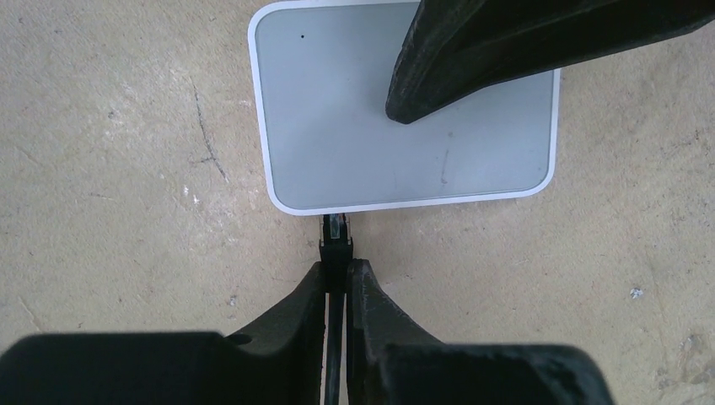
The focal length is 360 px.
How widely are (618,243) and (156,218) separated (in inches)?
7.98

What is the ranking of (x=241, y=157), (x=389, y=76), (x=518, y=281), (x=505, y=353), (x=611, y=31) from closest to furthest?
1. (x=505, y=353)
2. (x=611, y=31)
3. (x=389, y=76)
4. (x=241, y=157)
5. (x=518, y=281)

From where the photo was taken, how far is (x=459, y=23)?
0.07m

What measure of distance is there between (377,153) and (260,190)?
5.3 centimetres

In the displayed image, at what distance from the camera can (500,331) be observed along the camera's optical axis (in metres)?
0.17

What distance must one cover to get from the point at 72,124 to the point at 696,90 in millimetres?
250

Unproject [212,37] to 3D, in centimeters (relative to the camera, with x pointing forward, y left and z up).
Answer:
(13.2, 5.5, 6.2)

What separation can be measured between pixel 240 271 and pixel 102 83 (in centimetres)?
8.8

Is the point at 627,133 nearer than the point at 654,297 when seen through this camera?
Yes

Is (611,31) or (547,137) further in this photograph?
(547,137)

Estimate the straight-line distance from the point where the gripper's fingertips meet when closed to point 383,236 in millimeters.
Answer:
21

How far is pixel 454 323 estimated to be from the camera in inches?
6.64

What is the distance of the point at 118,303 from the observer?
0.15m

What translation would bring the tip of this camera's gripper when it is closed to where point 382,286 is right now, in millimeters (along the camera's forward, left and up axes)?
(13, -16, -12)

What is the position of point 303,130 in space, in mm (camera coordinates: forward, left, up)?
(121, 20, 25)

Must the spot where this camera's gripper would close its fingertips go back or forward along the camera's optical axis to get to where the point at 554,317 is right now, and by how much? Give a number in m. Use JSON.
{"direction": "forward", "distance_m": 0.024}

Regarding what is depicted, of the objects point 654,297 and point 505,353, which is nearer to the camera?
point 505,353

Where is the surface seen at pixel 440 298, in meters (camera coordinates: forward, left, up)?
(0.165, -0.035, -0.042)

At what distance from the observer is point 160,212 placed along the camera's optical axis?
0.479ft

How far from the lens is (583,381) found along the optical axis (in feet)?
0.10

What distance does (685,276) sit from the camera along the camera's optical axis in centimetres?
17.2

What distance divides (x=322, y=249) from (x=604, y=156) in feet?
0.41

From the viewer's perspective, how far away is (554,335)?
0.572 feet

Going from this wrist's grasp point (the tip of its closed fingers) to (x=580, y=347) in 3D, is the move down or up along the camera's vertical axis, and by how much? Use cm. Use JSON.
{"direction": "down", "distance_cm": 4.6}

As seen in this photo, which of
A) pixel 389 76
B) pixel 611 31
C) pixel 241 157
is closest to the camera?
pixel 611 31

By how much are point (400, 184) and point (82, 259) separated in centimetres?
13.4

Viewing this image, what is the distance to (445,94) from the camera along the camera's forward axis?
10.2 centimetres
